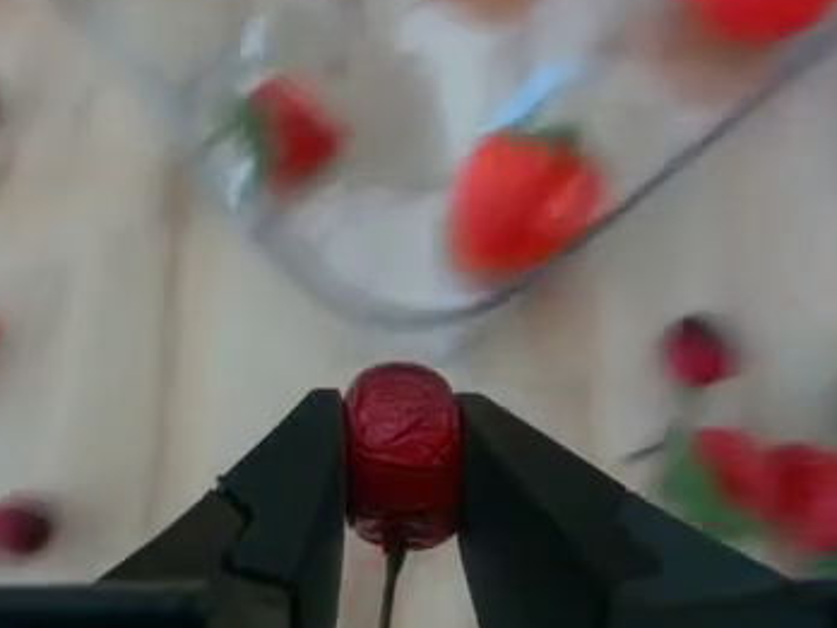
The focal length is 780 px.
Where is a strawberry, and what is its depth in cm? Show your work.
Pixel: (527, 193)
Endpoints: (448, 234), (592, 162)
Size in pixels = sqrt((592 - 448)**2 + (234 - 162)**2) = 161 px
Real size ~ 4.9 cm
Distance from the camera = focal length * real size / size in pixels = 780 * 4.9 / 161 = 23.7 cm
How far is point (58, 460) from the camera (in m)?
0.255
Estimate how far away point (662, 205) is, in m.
0.272
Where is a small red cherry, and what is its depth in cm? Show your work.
Pixel: (698, 352)
Endpoints: (681, 320), (713, 384)
Size in pixels = sqrt((713 - 681)**2 + (384 - 320)**2) = 72 px
Real size ~ 2.2 cm
Distance from the camera = focal length * real size / size in pixels = 780 * 2.2 / 72 = 23.8 cm
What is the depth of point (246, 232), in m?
0.276
